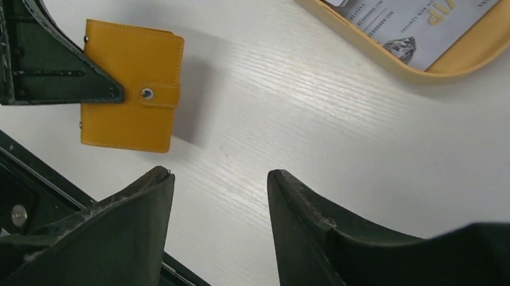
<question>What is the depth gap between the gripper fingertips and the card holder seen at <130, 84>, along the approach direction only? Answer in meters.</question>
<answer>0.120 m from the fingertips.</answer>
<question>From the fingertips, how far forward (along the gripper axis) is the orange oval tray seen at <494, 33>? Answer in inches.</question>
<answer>4.5 in along the approach axis.</answer>
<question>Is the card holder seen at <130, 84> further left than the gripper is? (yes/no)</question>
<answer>yes</answer>
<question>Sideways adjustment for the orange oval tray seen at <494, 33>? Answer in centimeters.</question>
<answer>Best guess: 19.2 cm right.</answer>
